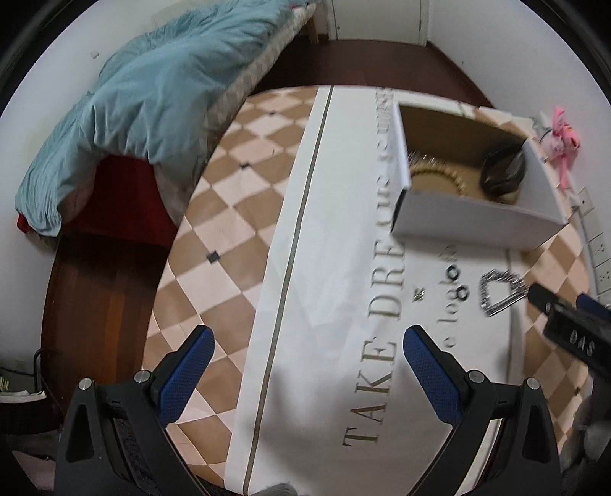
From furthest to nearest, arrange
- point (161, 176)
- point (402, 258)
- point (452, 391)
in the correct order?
point (161, 176)
point (402, 258)
point (452, 391)

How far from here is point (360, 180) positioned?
23.9 centimetres

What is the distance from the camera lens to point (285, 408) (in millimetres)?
167

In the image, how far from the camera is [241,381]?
18.1cm

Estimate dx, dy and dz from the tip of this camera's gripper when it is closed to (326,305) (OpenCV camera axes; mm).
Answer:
(17, 5, 66)

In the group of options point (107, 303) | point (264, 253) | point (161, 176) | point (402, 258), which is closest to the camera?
point (402, 258)

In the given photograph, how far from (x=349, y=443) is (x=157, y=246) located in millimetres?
939

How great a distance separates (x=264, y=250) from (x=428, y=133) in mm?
221

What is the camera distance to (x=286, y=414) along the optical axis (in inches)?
6.50

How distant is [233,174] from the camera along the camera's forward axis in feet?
0.886

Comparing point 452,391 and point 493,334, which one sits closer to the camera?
point 452,391

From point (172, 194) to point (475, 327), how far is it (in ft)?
1.522

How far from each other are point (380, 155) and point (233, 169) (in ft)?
0.597

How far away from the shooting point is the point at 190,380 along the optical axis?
8.0 centimetres

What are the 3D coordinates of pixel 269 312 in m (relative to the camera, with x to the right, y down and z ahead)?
(-0.033, 0.047, 0.201)

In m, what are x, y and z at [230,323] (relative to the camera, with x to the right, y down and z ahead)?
(-0.070, 0.059, 0.202)

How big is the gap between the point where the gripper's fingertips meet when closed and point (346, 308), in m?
0.071

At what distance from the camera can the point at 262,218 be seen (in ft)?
0.783

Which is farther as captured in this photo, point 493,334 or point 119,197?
point 119,197

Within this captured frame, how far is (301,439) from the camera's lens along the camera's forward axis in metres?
0.155

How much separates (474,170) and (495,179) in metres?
0.043

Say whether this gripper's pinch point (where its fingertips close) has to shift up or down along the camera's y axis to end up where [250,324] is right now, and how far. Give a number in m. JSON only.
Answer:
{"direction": "down", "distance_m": 0.023}

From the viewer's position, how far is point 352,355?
177 mm

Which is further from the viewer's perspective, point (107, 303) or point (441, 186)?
point (107, 303)

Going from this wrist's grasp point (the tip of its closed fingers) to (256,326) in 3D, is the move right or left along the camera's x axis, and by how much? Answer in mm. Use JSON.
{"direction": "left", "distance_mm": 44}

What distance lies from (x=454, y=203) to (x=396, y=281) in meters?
0.084

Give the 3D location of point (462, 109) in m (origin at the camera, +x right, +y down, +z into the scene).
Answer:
(0.265, -0.255, 0.272)
